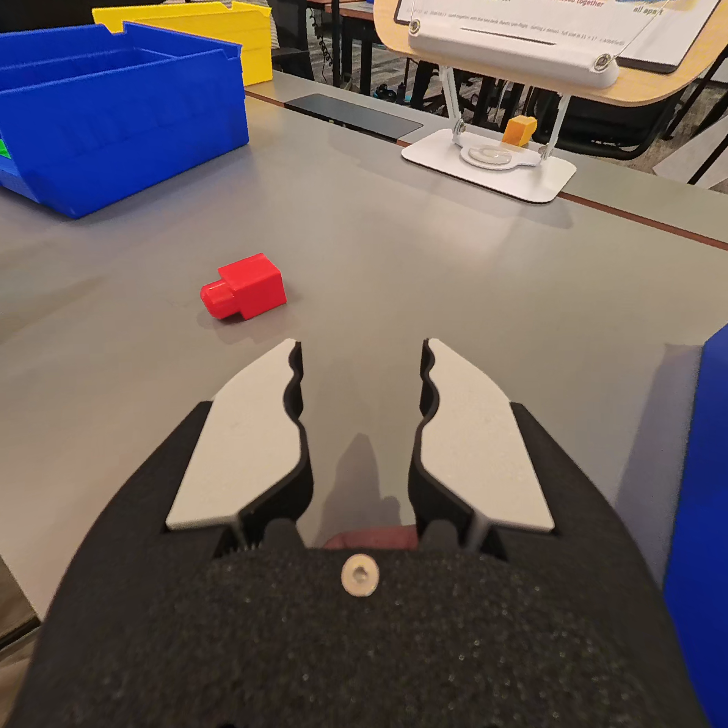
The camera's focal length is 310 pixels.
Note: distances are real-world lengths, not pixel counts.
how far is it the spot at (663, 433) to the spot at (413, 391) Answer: roughly 16.7 cm
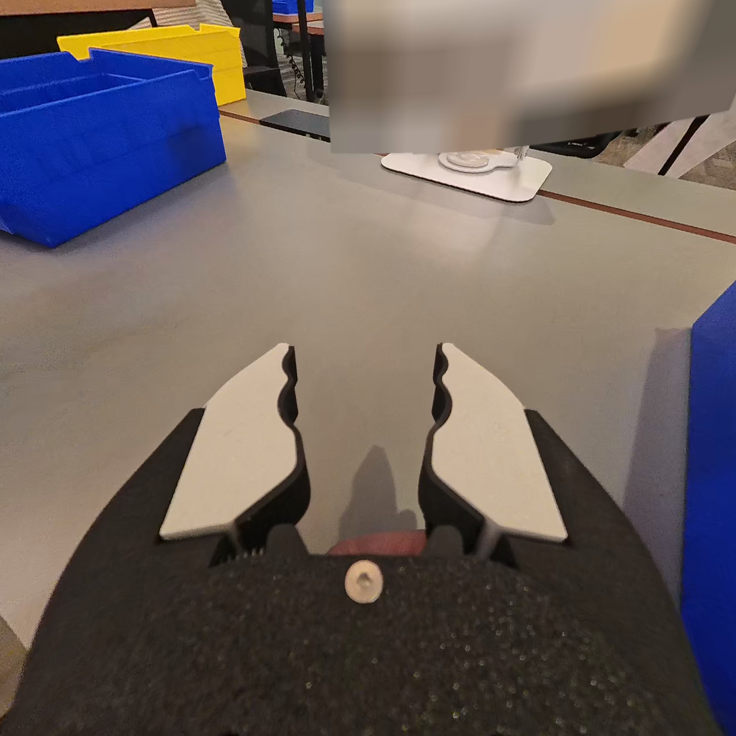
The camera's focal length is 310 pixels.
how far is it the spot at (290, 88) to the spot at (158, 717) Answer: roughly 421.1 cm
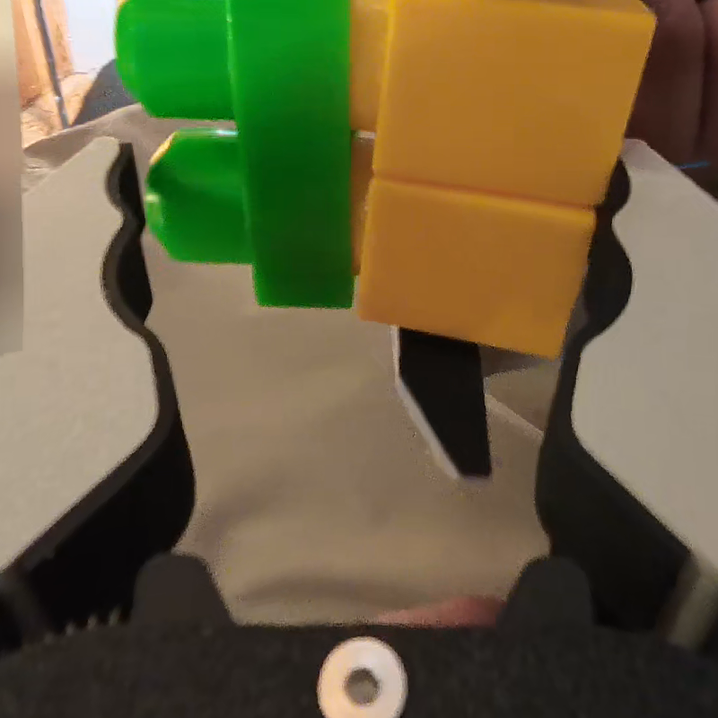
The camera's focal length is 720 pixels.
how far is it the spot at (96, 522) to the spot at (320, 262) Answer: roughly 6.7 cm
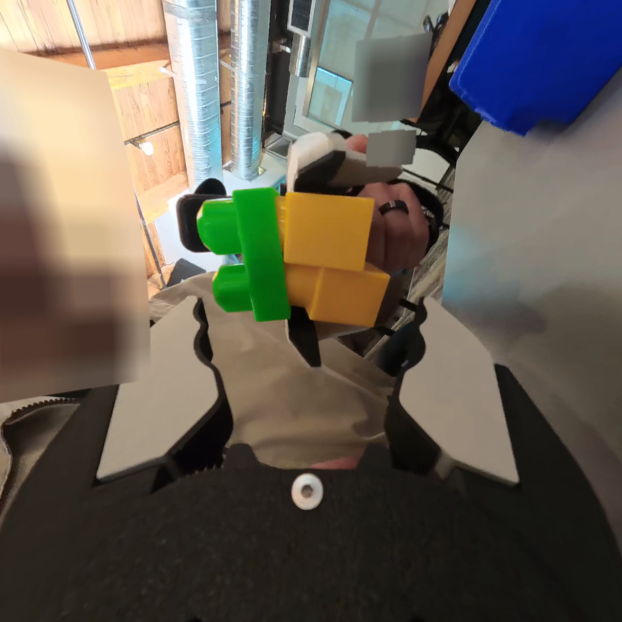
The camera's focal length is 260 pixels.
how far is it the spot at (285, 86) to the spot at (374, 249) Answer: roughly 535.1 cm
